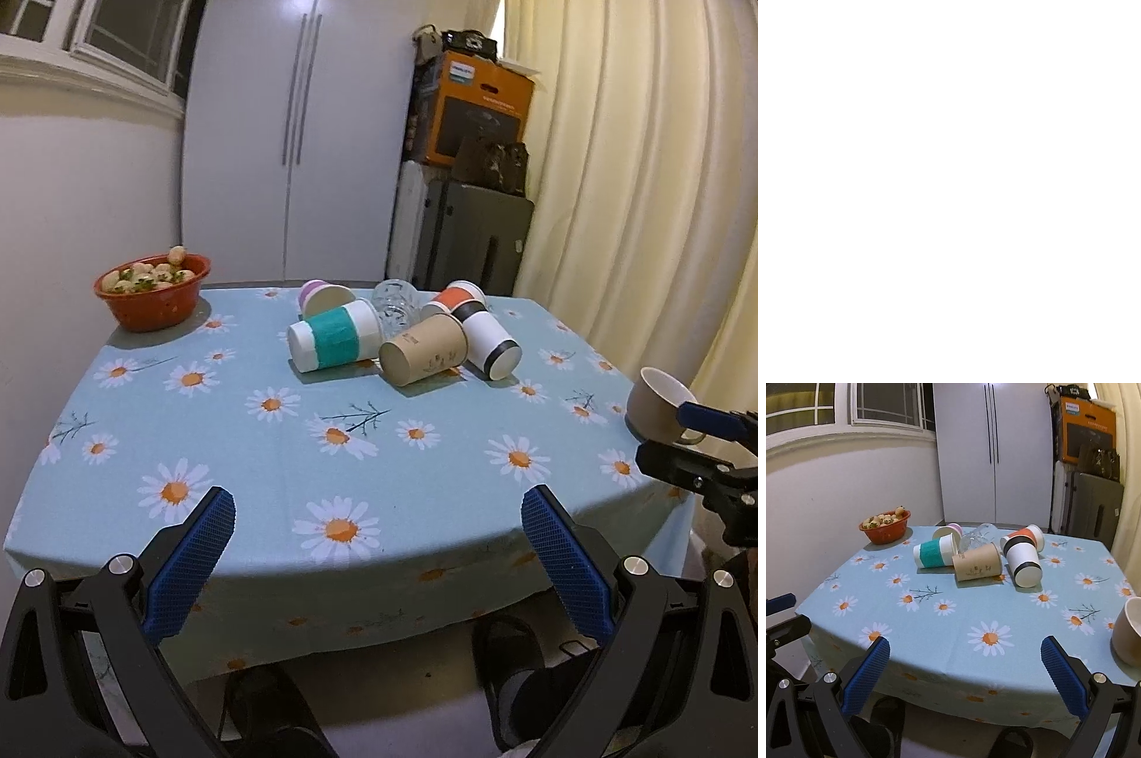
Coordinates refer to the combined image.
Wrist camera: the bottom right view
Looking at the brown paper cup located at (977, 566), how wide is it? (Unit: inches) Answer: 2.3 inches.
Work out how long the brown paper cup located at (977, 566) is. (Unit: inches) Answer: 3.5 inches.
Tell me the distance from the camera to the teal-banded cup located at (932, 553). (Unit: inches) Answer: 15.4 inches.
